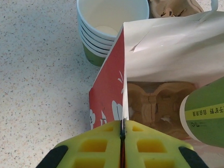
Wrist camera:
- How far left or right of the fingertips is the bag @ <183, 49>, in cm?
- 6.5 centimetres to the right.
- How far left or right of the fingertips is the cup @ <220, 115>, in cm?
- 8.2 centimetres to the right.
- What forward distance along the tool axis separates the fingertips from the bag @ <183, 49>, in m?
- 0.100 metres.
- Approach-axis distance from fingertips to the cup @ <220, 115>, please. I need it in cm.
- 3.6 centimetres.
